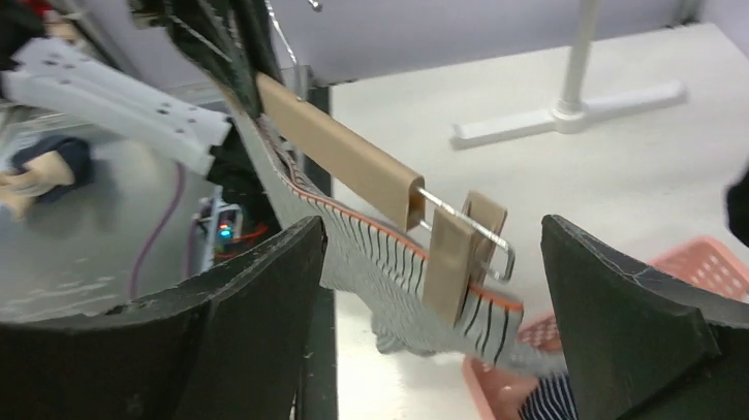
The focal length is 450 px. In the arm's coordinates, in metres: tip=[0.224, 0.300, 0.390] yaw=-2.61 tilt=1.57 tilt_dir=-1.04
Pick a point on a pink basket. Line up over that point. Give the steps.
Pink basket: at (700, 262)
Spot straight below the gripper: (438, 277)
Gap right in the picture ~ 0.265 m
Gap up in the picture ~ 0.145 m
Picture right, in the arm's axes = (cos(yaw), sin(yaw)) = (cos(-2.61), sin(-2.61)) = (-0.862, -0.507)
Picture up, in the arm's axes = (-sin(yaw), cos(yaw)) = (0.507, -0.862)
Move = gap right * picture right + gap up * picture up = 0.265 * (-0.862, -0.507) + 0.145 * (0.507, -0.862) = (-0.155, -0.259) m
Goal = tip + move = (0.224, 0.300) + (-0.155, -0.259) = (0.069, 0.041) m
Length of the move = sqrt((-0.155)**2 + (-0.259)**2) = 0.302 m
Lined up already (within 0.02 m)? 0.302 >= 0.02, so no
